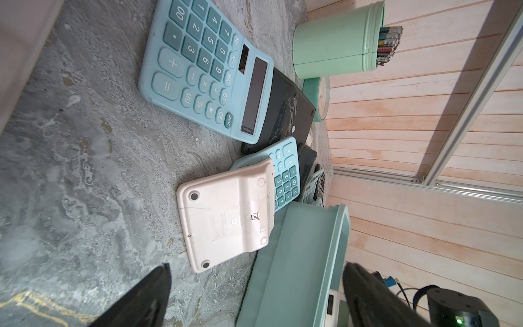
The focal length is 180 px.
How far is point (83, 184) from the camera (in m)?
0.138
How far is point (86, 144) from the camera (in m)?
0.137
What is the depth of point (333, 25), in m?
0.339
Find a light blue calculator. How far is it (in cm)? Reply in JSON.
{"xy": [206, 75], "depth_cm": 19.2}
